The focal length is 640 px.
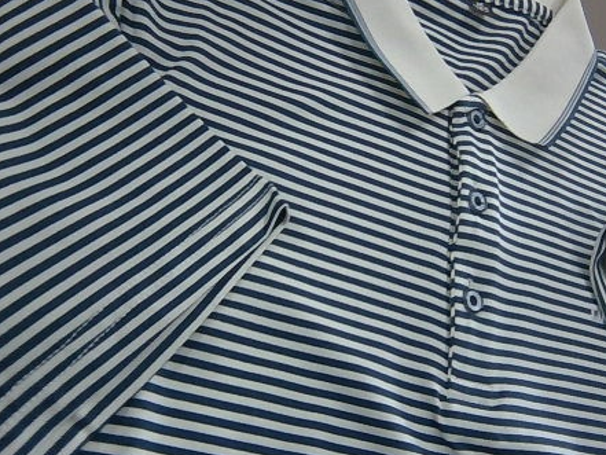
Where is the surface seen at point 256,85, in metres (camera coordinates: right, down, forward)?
(-0.021, -0.064, 0.289)

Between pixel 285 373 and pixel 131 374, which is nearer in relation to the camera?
pixel 131 374

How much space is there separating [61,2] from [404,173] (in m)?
0.165

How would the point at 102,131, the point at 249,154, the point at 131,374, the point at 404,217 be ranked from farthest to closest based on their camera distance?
the point at 404,217 > the point at 249,154 > the point at 102,131 > the point at 131,374

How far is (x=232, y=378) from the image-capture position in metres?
0.244

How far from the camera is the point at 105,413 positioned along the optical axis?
0.222 meters

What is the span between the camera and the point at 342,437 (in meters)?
0.252

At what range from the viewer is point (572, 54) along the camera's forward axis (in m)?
0.370

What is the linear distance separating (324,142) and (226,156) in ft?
0.166

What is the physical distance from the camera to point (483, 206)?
1.006 ft

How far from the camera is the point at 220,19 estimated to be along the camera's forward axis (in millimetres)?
291

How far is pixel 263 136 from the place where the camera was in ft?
0.926

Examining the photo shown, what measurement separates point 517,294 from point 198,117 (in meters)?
0.172

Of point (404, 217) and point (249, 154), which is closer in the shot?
point (249, 154)

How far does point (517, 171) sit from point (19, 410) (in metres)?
0.255

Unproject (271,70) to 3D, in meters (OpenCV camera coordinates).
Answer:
(-0.015, -0.073, 0.296)

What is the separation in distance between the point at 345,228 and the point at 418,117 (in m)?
0.078

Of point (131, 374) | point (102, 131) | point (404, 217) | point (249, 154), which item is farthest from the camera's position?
point (404, 217)

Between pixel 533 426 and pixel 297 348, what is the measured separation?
117mm

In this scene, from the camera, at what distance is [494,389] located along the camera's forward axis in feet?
0.930

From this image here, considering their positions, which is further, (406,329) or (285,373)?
(406,329)

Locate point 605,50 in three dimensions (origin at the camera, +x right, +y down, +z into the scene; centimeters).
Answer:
(19.9, -11.7, 40.7)

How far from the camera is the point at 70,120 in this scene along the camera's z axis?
248mm
